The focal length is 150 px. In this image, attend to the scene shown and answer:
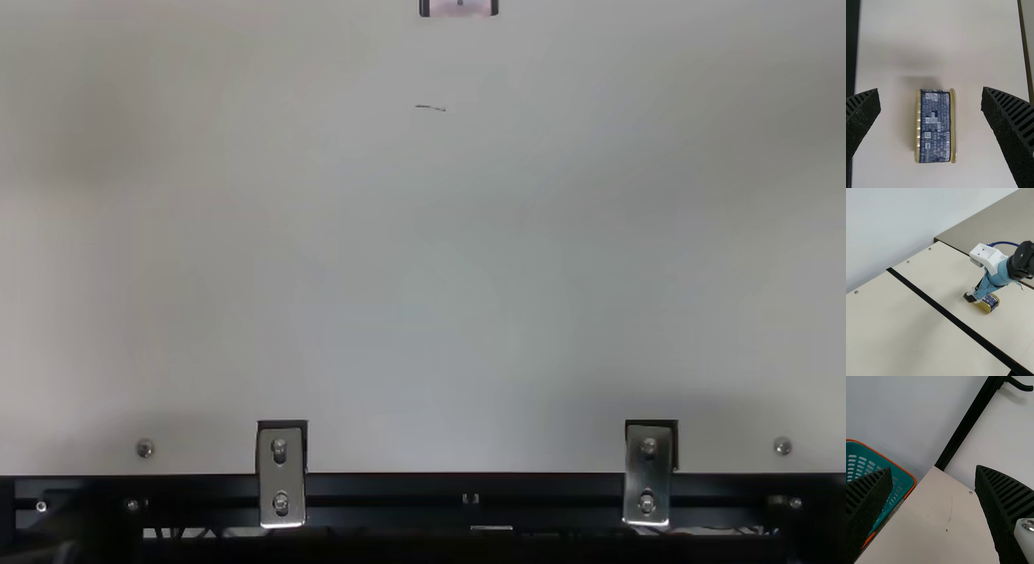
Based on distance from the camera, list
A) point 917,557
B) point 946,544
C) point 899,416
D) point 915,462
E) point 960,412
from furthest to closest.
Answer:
point 915,462 → point 899,416 → point 960,412 → point 946,544 → point 917,557

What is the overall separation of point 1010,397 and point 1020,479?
303 millimetres

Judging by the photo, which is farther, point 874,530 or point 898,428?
point 898,428

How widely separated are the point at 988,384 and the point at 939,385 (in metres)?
0.17

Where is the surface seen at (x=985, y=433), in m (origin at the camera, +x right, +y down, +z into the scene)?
(0.164, -0.131, 0.540)

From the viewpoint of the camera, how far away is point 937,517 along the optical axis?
1.336 feet

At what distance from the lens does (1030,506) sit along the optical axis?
0.264 feet

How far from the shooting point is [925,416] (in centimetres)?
56.6

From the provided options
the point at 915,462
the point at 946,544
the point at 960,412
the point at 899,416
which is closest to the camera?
the point at 946,544

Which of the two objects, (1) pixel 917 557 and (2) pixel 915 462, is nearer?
(1) pixel 917 557

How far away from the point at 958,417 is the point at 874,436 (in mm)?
381

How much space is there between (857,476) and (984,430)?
51.4 cm

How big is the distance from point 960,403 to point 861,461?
417 mm

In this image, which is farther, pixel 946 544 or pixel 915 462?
pixel 915 462

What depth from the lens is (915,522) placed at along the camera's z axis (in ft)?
1.20

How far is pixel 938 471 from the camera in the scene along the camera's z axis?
0.56 m

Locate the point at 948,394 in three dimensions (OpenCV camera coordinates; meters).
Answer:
(0.028, -0.254, 0.508)

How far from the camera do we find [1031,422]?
486mm

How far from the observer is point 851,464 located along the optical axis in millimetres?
570

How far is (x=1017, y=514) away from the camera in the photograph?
3.07 inches

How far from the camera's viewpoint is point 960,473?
2.085 ft

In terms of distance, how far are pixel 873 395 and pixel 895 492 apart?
1.257 ft

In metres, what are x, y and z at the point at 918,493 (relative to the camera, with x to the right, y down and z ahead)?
(-0.061, 0.066, 0.435)
